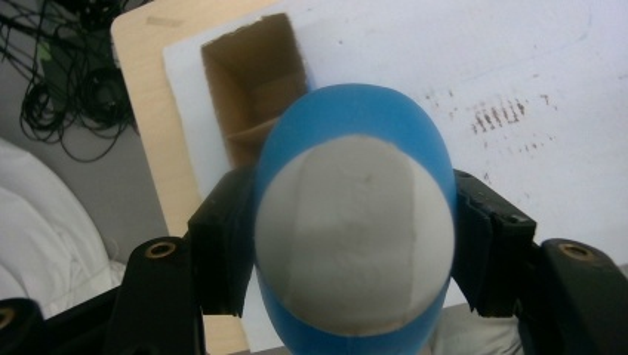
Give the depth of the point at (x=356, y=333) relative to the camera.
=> about 0.067 meters
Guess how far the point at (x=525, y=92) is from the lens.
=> about 0.433 meters
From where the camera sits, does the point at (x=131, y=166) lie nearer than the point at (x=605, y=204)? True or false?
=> false
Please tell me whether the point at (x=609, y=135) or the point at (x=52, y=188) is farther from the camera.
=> the point at (x=52, y=188)
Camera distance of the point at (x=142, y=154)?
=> about 1.164 meters
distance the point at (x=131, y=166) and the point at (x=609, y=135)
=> about 1.300 meters
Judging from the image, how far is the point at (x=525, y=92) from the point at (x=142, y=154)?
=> about 1.167 meters
